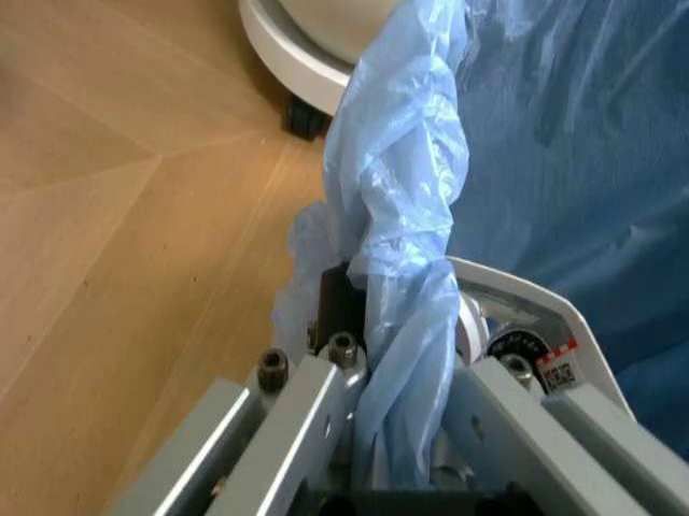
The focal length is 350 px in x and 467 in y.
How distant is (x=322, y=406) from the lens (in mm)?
76

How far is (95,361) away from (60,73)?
0.338 m

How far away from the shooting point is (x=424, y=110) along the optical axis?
107mm

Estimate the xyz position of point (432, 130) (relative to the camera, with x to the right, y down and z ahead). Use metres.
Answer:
(0.028, -0.030, 0.108)

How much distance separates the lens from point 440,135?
11.0 centimetres

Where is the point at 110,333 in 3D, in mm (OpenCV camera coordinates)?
(-262, 64, 392)

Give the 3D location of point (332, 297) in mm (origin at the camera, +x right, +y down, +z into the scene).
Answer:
(-3, 9, 111)

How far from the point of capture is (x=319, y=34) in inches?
16.23

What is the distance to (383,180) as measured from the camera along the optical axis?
0.102 m

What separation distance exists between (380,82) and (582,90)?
0.420 ft

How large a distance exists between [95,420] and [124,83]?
1.181 ft

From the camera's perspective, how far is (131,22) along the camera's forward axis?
1.809ft

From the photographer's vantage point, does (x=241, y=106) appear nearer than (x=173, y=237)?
No

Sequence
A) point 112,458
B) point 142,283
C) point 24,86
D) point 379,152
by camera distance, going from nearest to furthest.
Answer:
point 379,152 < point 112,458 < point 142,283 < point 24,86

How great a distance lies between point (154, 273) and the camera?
1.388ft

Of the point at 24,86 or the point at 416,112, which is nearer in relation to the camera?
the point at 416,112

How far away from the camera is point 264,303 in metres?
0.431

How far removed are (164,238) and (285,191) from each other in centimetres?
16.3

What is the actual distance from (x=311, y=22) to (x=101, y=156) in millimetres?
313

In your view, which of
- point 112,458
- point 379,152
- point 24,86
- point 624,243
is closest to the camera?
point 379,152

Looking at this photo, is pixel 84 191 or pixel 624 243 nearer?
pixel 624 243

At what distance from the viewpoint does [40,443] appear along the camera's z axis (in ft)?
1.142

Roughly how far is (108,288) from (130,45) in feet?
1.006
